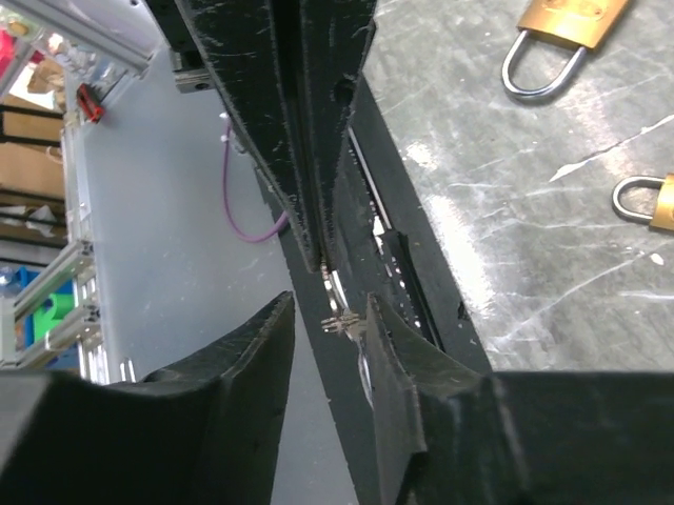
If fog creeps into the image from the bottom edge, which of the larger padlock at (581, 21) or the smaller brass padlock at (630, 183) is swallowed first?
the smaller brass padlock
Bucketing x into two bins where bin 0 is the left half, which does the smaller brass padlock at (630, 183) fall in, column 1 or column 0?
column 1
